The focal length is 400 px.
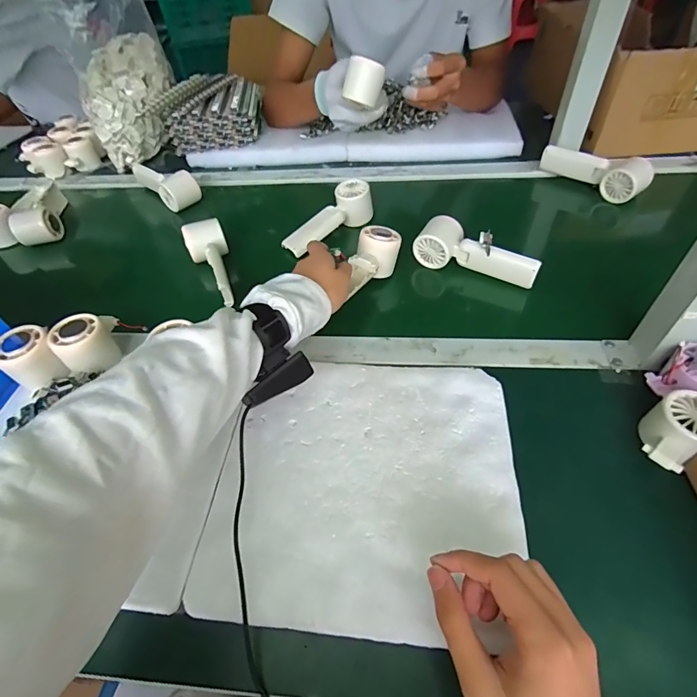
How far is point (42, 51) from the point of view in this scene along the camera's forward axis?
94.6 centimetres

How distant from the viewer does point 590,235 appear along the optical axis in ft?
2.65

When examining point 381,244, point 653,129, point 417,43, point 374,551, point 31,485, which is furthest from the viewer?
point 417,43

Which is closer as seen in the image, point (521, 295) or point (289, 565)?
point (289, 565)

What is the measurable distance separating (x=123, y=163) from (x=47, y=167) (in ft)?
0.52

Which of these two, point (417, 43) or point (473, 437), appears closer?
point (473, 437)

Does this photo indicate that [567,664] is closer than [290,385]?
Yes

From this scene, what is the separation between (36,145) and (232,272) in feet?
1.97

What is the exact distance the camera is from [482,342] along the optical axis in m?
0.47

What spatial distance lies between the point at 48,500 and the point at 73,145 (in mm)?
902

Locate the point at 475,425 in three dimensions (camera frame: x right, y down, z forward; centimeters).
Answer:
(12.6, 7.6, 39.7)

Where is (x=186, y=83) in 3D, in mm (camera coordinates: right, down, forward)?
(-331, -542, 822)

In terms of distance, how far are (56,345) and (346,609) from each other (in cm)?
39.2

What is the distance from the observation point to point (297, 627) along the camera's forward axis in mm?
308

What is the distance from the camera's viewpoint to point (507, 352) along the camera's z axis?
0.46 meters

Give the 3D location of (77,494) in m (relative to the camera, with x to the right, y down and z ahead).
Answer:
(-0.149, 0.080, 0.221)

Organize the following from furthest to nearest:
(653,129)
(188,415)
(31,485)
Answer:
(653,129), (188,415), (31,485)

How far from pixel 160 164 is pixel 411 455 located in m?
0.83

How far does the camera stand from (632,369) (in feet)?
1.42

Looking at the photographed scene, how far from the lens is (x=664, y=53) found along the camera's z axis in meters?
0.60

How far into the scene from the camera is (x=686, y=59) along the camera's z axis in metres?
0.60

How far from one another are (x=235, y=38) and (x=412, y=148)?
42.78 inches

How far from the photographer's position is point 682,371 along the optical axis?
383 millimetres
